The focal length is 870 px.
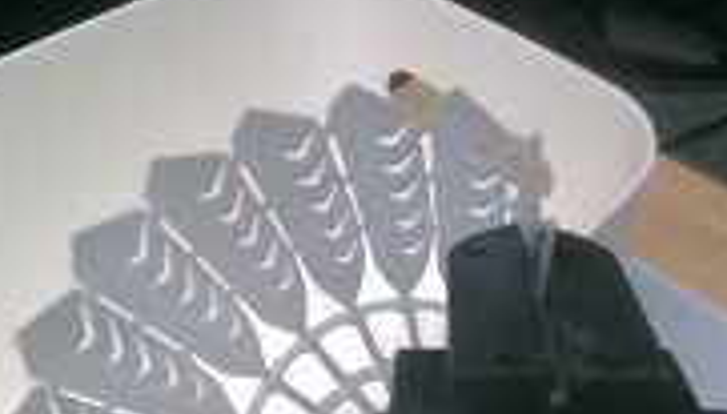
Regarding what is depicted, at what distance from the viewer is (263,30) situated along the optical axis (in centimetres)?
35.1

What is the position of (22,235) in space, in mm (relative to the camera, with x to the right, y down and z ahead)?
(-122, 11, 324)

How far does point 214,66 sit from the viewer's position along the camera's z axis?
0.347 metres

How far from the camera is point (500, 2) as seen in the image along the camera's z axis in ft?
5.173

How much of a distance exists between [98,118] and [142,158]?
0.027 m

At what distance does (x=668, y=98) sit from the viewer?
5.168ft

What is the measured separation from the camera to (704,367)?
1.181ft

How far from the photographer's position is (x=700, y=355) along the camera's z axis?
0.365 metres

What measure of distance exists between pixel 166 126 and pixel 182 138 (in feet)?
0.035

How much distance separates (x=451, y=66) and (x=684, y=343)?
164 mm

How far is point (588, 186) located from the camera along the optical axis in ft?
0.944

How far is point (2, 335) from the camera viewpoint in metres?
0.337

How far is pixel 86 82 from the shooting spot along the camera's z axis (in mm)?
313

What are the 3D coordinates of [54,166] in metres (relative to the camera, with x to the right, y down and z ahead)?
(-0.109, -0.014, 0.320)

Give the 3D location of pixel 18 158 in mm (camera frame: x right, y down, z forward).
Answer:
(-117, -16, 309)
